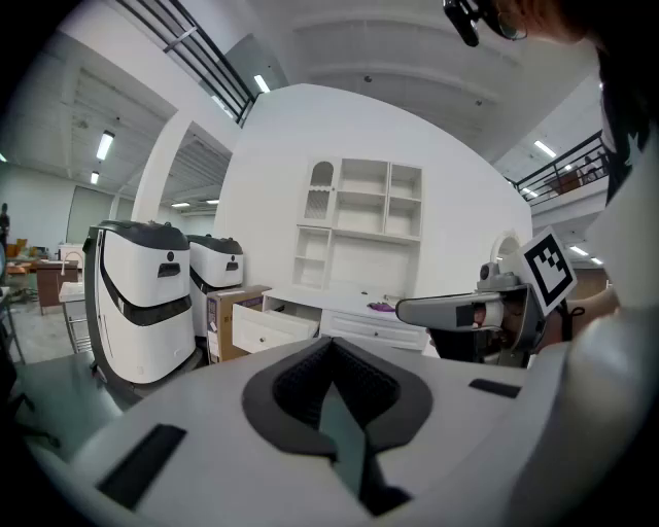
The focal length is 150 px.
<question>What's the depth of the spot at [408, 264] in this frame (metres)?</question>
<answer>1.27 metres</answer>
<question>Find any drawer. Give the pixel, then the depth in metres.</question>
<answer>[271, 325], 0.60 metres</answer>
